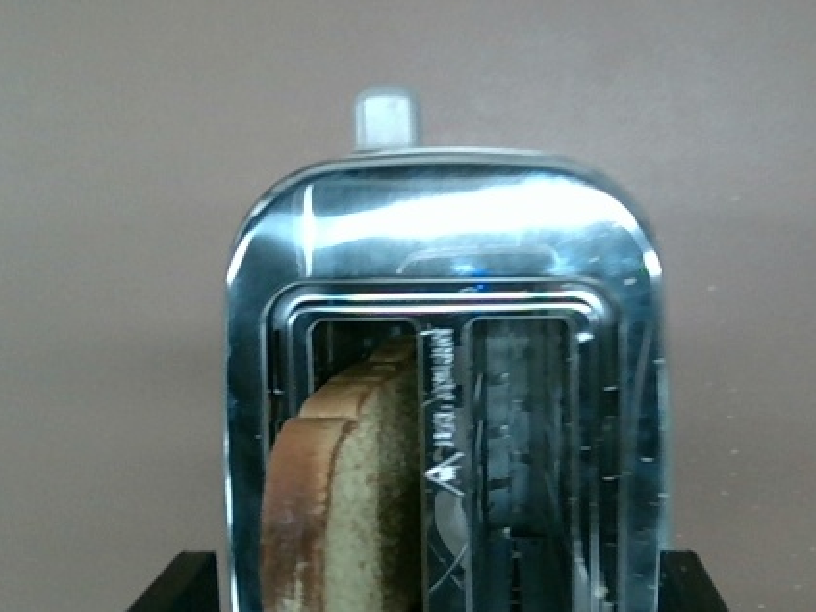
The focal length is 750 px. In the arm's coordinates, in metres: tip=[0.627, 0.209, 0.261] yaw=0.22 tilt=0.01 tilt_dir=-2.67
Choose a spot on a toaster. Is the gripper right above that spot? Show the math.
Toaster: at (509, 258)
Spot straight below the gripper: (460, 444)
Offset right in the image ≈ 0.017 m
Offset up in the image ≈ 0.063 m
Image right, in the arm's axes = (cos(yaw), sin(yaw)) = (cos(0.22), sin(0.22)) = (0.976, 0.218)
Image up, in the arm's axes = (-sin(yaw), cos(yaw)) = (-0.218, 0.976)
Move = offset right × image right + offset up × image up = 0.017 × (0.976, 0.218) + 0.063 × (-0.218, 0.976) = (0.003, 0.065) m
Goal = tip + move = (0.627, 0.209) + (0.003, 0.065) = (0.630, 0.274) m
Distance to move = √(0.003² + 0.065²) = 0.065 m
Lined up (within 0.02 m)? 0.065 ≥ 0.02, so no
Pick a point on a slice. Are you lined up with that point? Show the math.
Slice: at (341, 507)
Spot straight below the gripper: (460, 444)
Offset right in the image ≈ -0.035 m
Offset up in the image ≈ -0.010 m
Image right, in the arm's axes = (cos(yaw), sin(yaw)) = (cos(0.22), sin(0.22)) = (0.976, 0.218)
Image up, in the arm's axes = (-sin(yaw), cos(yaw)) = (-0.218, 0.976)
Move = offset right × image right + offset up × image up = -0.035 × (0.976, 0.218) + (-0.010) × (-0.218, 0.976) = (-0.032, -0.017) m
Goal = tip + move = (0.627, 0.209) + (-0.032, -0.017) = (0.595, 0.192) m
Distance to move = √((-0.032)² + (-0.017)²) = 0.036 m
Lined up (within 0.02 m)? 0.036 ≥ 0.02, so no
